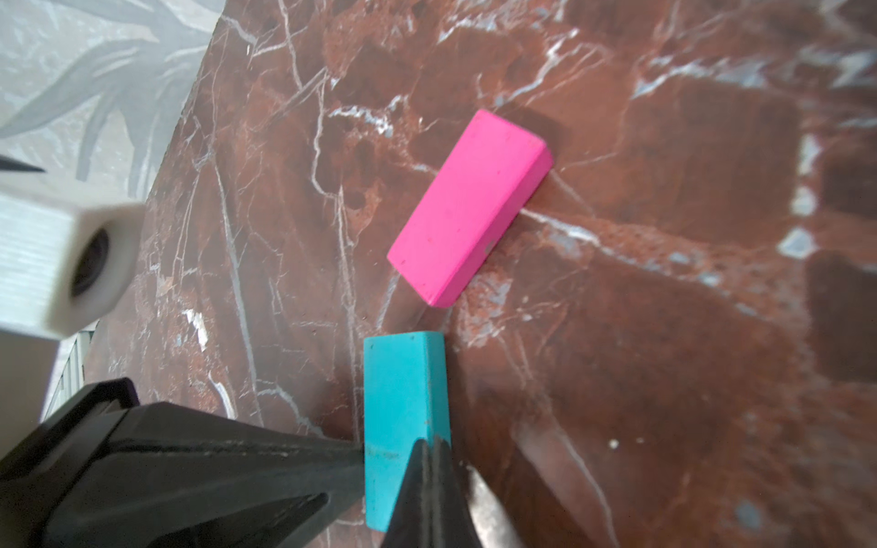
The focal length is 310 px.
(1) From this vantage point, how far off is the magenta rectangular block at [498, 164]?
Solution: Roughly 3.9 in
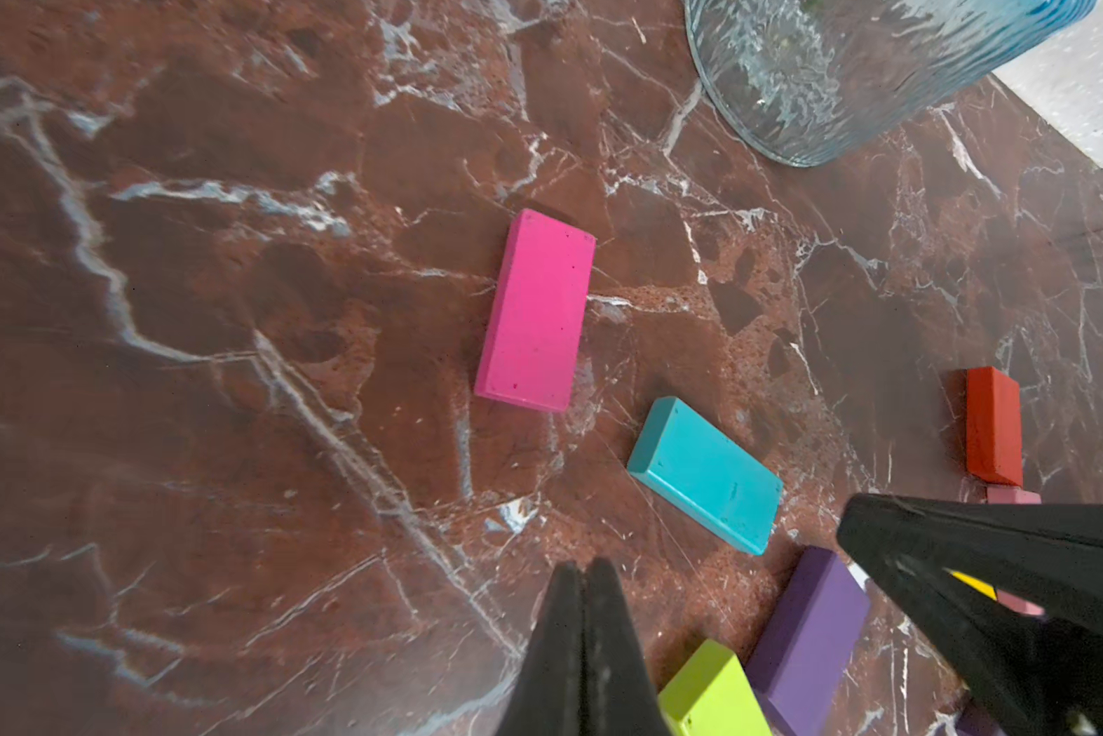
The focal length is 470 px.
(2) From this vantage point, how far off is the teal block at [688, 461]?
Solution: Roughly 6.8 in
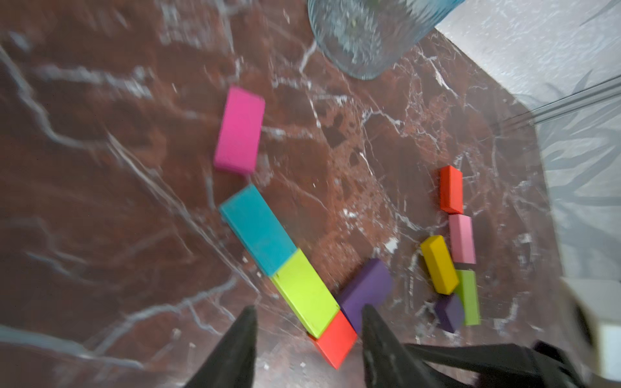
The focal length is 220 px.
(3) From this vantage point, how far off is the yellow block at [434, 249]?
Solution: Roughly 10.1 in
